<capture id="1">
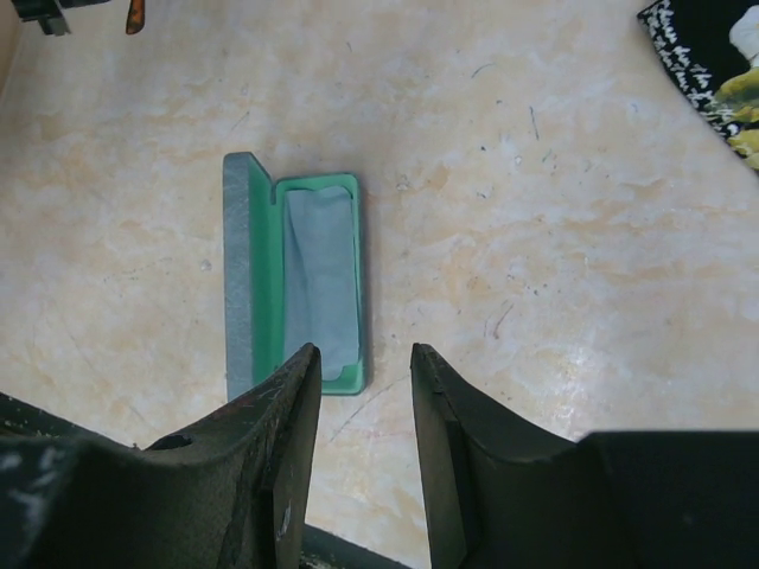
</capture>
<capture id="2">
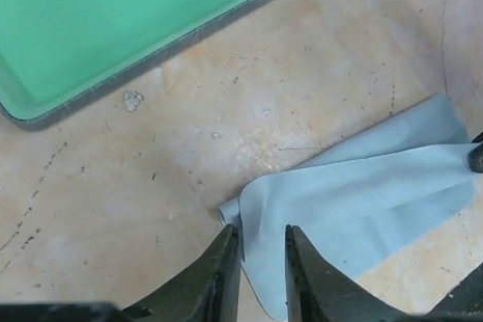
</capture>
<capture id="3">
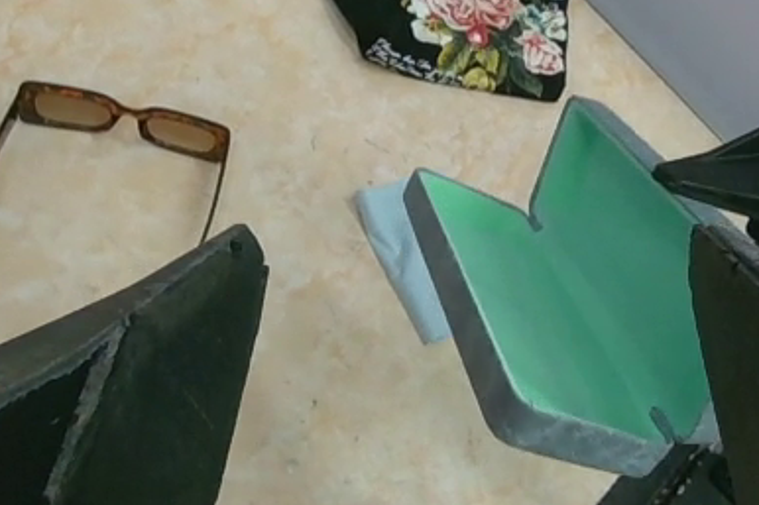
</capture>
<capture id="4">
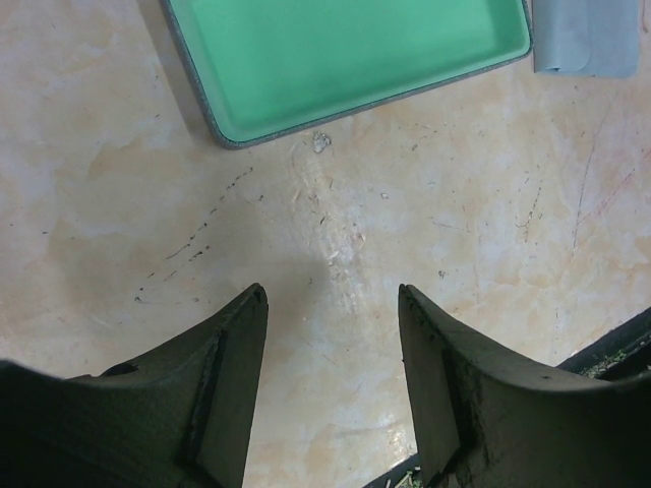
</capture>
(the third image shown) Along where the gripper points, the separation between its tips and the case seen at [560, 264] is 9.8 cm.
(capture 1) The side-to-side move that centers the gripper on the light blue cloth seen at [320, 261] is 3.9 cm left.
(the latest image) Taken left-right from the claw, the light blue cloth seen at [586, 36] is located 14.6 cm right.
